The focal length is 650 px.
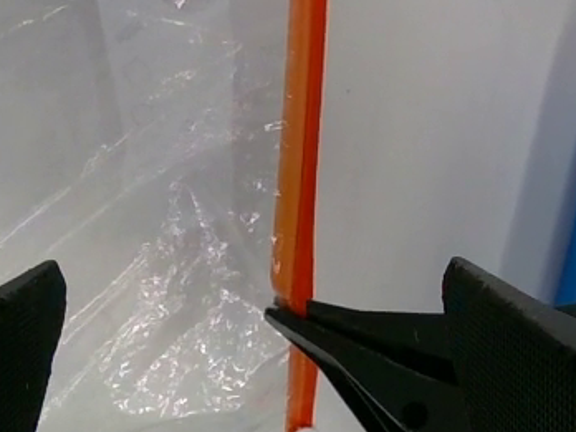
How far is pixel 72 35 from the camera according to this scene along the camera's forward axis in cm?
30.0

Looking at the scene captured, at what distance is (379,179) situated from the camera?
41.4 cm

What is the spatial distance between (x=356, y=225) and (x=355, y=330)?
20.3 cm

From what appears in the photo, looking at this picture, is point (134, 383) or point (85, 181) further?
point (134, 383)

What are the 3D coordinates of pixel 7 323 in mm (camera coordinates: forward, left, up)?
(115, 51, -19)

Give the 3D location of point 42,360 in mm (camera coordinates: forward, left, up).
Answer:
(134, 52, -30)

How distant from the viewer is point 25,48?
0.29 metres

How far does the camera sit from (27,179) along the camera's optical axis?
0.30 m

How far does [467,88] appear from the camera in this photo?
0.44 metres

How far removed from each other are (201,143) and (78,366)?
135 millimetres

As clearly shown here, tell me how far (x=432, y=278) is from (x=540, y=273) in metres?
0.11

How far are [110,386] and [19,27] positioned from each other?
191mm

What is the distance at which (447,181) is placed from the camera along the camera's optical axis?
44.3cm

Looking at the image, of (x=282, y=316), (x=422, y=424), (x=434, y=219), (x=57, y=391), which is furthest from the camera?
(x=434, y=219)

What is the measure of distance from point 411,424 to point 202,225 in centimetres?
18.8

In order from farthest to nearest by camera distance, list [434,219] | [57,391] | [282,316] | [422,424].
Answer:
[434,219] > [57,391] > [282,316] > [422,424]

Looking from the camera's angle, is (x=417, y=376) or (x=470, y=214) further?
(x=470, y=214)

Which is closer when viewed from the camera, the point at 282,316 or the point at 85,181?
the point at 282,316

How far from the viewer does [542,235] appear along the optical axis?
0.50m

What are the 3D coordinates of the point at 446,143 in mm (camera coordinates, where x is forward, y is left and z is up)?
(435, -105, 50)

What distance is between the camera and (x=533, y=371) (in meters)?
0.10

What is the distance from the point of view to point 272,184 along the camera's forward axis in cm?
36.5

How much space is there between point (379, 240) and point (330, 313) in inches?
8.26
